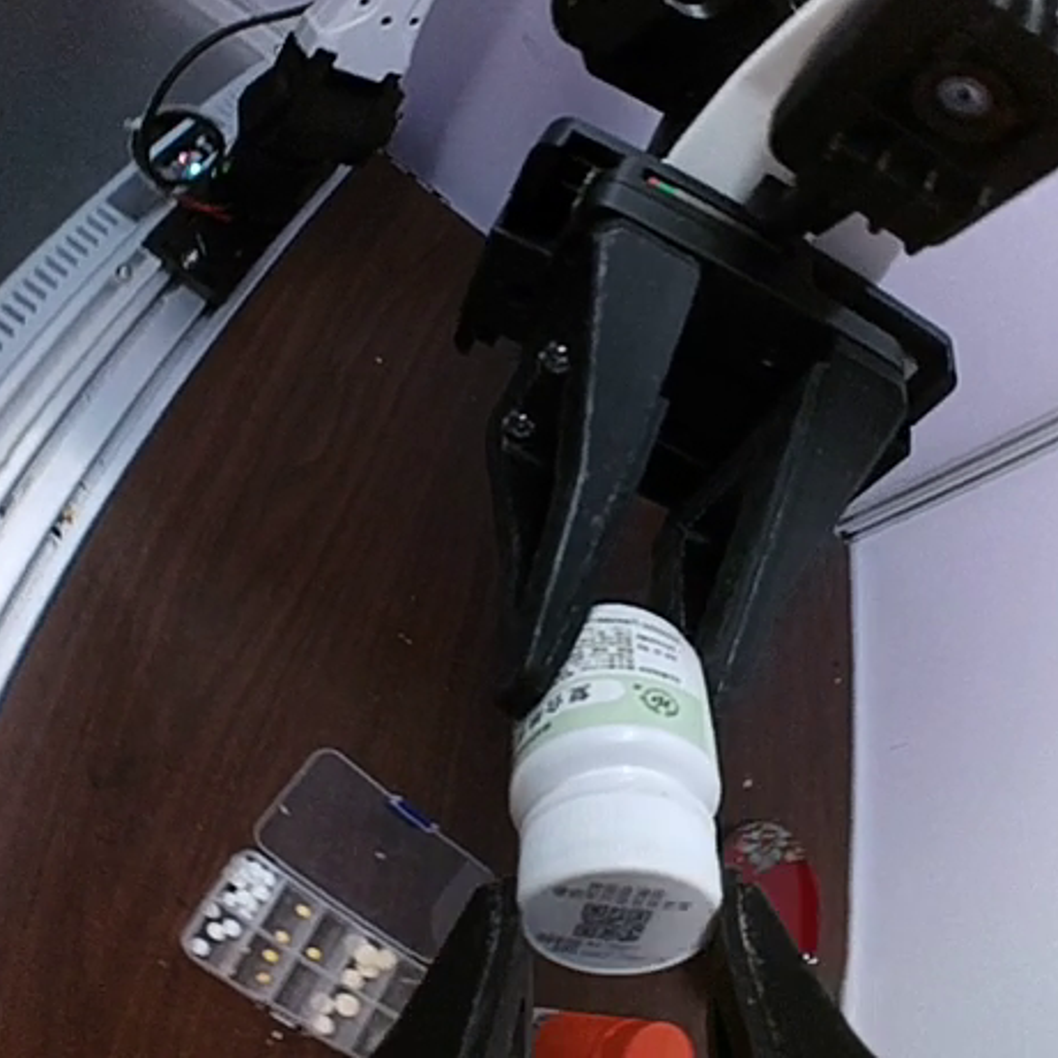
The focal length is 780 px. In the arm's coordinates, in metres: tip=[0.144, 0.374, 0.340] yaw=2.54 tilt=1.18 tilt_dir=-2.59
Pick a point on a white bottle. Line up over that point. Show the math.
White bottle: at (612, 792)
Spot straight below the gripper: (619, 916)
Gap right in the picture: about -0.012 m
Gap up in the picture: about 0.014 m
Picture right, in the arm's axes = (cos(yaw), sin(yaw)) = (cos(2.54), sin(2.54)) = (-0.824, 0.566)
Picture up, in the arm's axes = (-sin(yaw), cos(yaw)) = (-0.566, -0.824)
Move = gap right * picture right + gap up * picture up = -0.012 * (-0.824, 0.566) + 0.014 * (-0.566, -0.824) = (0.002, -0.018) m
Goal = tip + move = (0.144, 0.374) + (0.002, -0.018) = (0.146, 0.356) m
Distance to move = sqrt(0.002^2 + (-0.018)^2) = 0.018 m
Already lined up (within 0.02 m)? 0.018 < 0.02, so yes
